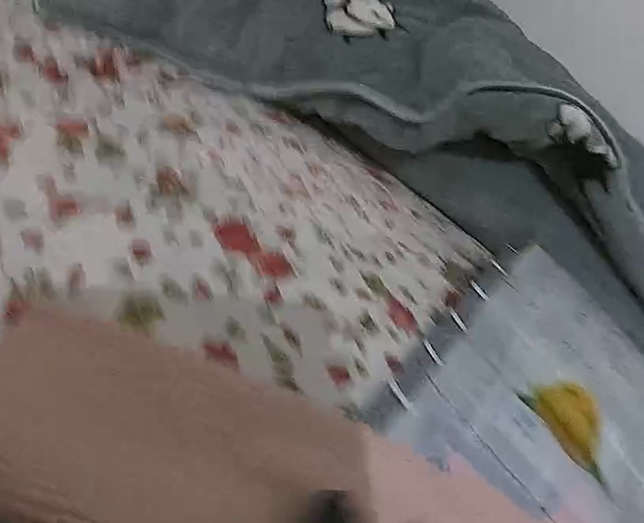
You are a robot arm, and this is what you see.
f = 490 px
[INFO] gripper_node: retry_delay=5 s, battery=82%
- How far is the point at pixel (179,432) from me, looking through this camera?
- 10.7 cm.
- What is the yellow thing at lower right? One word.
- Flower
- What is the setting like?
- Soft fabrics, close up
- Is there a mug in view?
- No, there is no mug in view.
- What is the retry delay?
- The retry delay is 5 s.
